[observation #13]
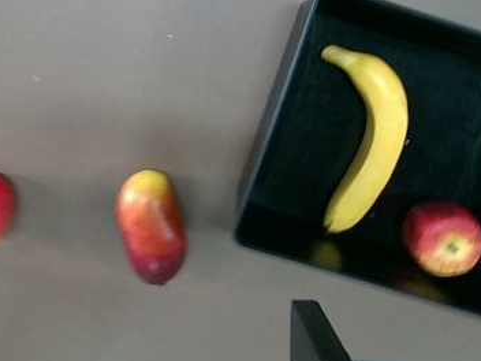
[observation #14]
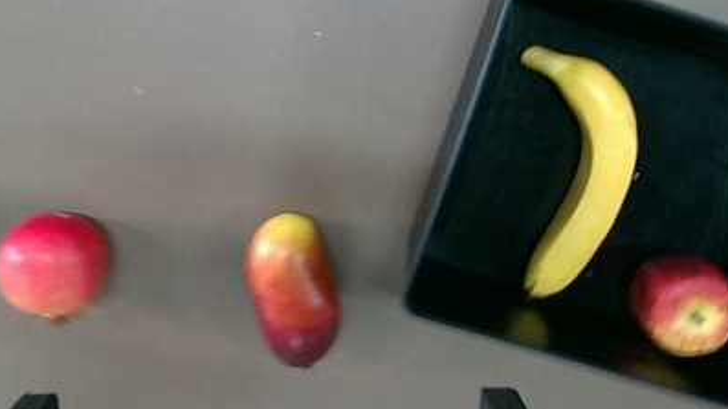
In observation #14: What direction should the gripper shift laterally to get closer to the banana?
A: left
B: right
B
